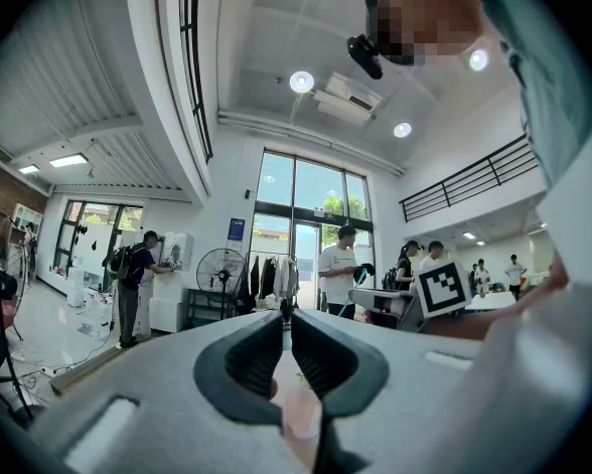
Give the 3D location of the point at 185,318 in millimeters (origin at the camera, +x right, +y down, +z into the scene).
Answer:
(-1848, 1391, 2012)

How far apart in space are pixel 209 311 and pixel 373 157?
5.756m

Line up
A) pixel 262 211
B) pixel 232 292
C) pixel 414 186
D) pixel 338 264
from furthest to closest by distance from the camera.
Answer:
pixel 414 186
pixel 262 211
pixel 232 292
pixel 338 264

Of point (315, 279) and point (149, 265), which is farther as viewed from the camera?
point (315, 279)

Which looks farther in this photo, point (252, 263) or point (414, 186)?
point (414, 186)

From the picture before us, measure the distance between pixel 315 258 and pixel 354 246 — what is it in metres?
1.243

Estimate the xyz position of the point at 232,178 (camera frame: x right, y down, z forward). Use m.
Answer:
(-1.389, -1.286, 3.026)

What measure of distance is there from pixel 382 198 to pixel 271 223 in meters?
3.582

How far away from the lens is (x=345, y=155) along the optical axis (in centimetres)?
429.9

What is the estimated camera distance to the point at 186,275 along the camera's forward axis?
2.195 metres

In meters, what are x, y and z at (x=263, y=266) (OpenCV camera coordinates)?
(-0.598, 0.538, 2.702)

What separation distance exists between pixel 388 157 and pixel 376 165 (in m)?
0.986

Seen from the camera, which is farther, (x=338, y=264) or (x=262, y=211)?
(x=262, y=211)

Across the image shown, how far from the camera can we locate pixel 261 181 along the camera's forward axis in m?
3.509

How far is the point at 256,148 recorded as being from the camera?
3.403 m

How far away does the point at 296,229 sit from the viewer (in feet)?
11.855

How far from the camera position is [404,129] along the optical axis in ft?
10.354

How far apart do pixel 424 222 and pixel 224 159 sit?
5743 millimetres

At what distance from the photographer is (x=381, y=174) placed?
468.1cm

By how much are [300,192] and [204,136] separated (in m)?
2.536

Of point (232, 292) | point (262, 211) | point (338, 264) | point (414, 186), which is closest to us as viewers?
point (338, 264)

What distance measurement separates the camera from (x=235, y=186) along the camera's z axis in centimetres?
301.5

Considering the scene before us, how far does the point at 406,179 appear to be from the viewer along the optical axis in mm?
4502
